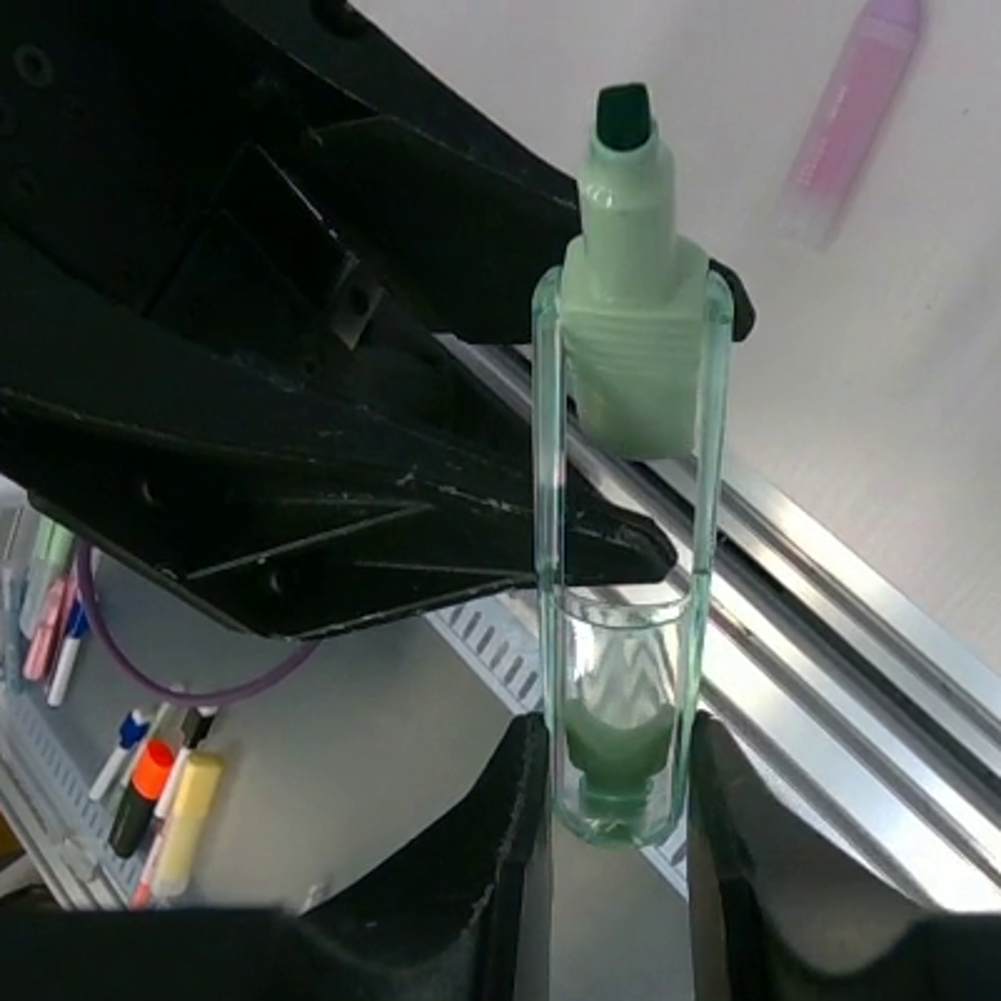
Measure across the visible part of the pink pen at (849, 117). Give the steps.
Actual size ≈ 2.4 cm
Edges: (818, 103), (878, 130)
Size in pixels = √((878 - 818)² + (130 - 103)²) = 66 px
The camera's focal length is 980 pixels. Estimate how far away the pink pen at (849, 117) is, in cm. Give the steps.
Distance = focal length · actual size / size in pixels = 980 · 2.4 / 66 = 35.6 cm
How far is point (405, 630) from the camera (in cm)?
51.7
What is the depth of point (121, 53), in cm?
14.7
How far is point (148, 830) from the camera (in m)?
0.664
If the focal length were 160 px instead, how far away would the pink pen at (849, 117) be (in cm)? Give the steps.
Distance = focal length · actual size / size in pixels = 160 · 2.4 / 66 = 5.8 cm
